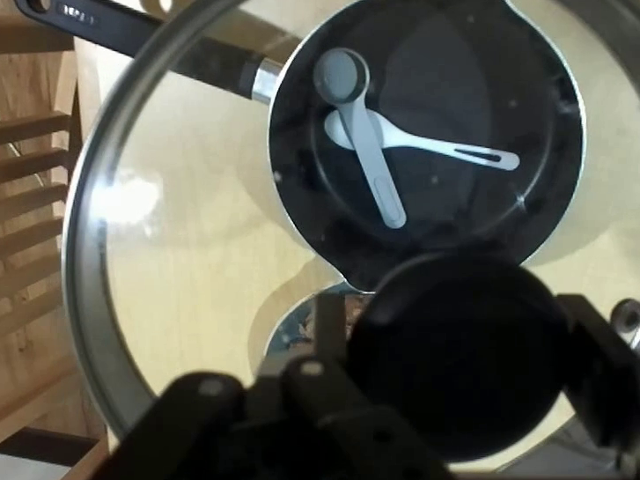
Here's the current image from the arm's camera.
Of the surface at (91, 47) and the surface at (19, 459), which is a longer way from the camera?
=> the surface at (19, 459)
Of the surface at (448, 336) and the surface at (247, 428), which is a longer way from the camera?
=> the surface at (448, 336)
Of the surface at (148, 19) and the surface at (510, 320), which is a longer way from the camera?
=> the surface at (148, 19)
From the surface at (448, 336), how far is the surface at (247, 428) (centimetres)? A rough figure will do.
=> approx. 5 cm
What's the distance to the surface at (555, 303) from the camera position (centimetres)? A rough figure will do.
=> approx. 15 cm
what's the real distance the surface at (510, 320) to the surface at (19, 459)
(in centimetres) A rough figure will do.
=> approx. 187 cm
Say how far the surface at (555, 303) is from the surface at (91, 47). (in centimetres) A rough figure will do.
=> approx. 50 cm
